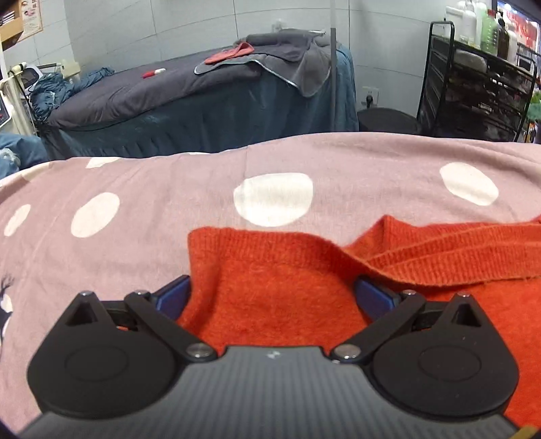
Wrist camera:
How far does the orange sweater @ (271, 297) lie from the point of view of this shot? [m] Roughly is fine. It's 0.13 meters away.
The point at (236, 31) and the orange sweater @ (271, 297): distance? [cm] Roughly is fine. 136 centimeters or so.
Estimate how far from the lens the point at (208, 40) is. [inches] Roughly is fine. Roughly 44 inches.
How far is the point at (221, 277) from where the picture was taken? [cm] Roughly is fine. 14 centimeters from the camera.
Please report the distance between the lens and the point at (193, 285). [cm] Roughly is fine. The point at (193, 285) sits about 12 centimeters away.
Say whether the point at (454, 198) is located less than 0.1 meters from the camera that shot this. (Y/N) N
